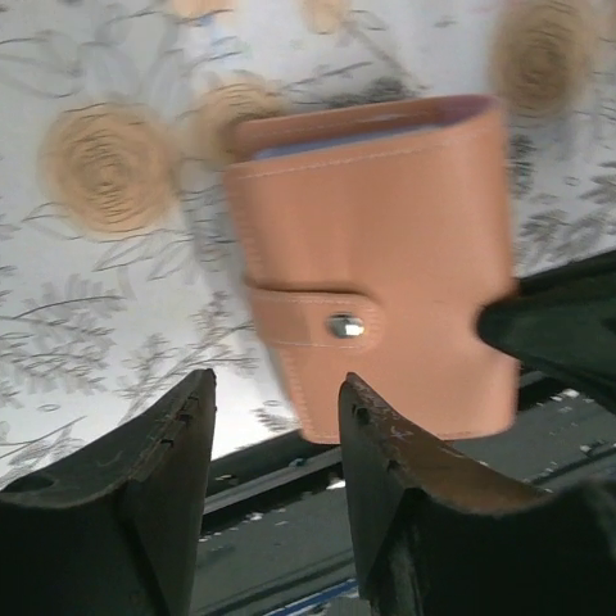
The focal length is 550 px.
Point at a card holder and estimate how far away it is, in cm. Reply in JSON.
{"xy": [372, 218], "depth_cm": 14.4}
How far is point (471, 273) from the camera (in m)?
0.15
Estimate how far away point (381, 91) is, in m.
0.17
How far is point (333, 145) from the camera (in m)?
0.14
